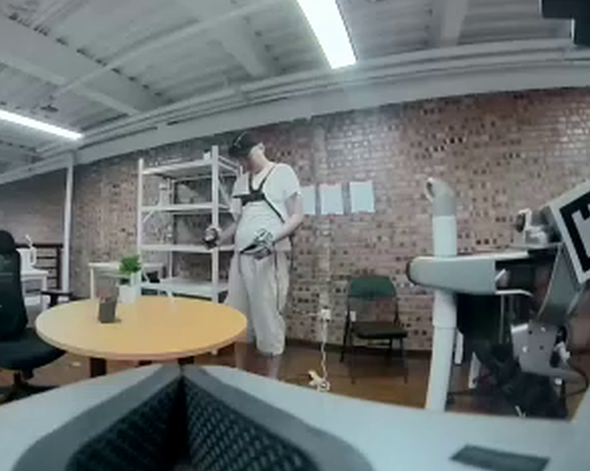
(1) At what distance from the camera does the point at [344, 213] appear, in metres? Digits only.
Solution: 4.028
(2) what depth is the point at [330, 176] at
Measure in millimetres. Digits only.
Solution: 4053
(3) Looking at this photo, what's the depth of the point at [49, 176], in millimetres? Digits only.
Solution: 5341
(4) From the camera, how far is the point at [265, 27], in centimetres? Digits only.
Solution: 309.9
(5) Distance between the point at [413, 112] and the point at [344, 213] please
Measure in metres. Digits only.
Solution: 1.545
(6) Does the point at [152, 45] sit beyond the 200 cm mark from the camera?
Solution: yes
